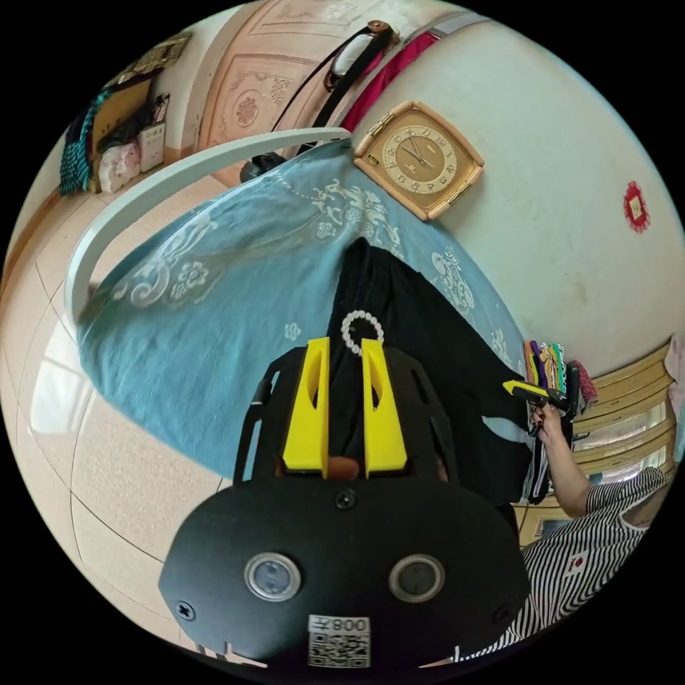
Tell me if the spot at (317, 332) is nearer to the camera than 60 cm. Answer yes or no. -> Yes.
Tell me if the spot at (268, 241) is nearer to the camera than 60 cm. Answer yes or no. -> Yes.
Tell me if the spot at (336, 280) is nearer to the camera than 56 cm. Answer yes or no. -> Yes.
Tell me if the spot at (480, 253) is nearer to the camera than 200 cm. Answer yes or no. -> Yes.
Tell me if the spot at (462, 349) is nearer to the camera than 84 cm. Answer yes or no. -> Yes.
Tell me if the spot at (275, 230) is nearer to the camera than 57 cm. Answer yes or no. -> Yes.
